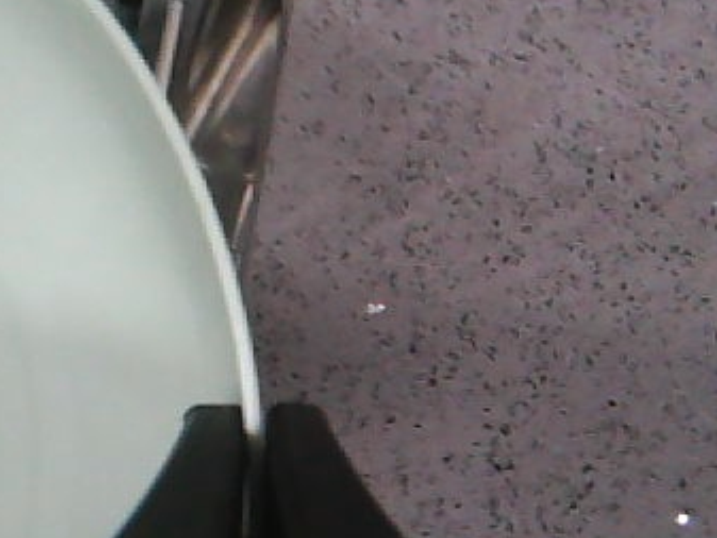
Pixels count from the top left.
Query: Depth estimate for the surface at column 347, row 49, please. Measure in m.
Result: 0.258 m
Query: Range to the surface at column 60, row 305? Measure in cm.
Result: 15.3 cm
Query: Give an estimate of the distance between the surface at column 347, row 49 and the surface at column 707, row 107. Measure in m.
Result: 0.091 m
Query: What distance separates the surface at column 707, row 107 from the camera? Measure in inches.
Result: 10.8 in
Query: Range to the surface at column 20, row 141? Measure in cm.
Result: 15.4 cm
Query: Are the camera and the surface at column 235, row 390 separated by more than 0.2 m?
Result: no
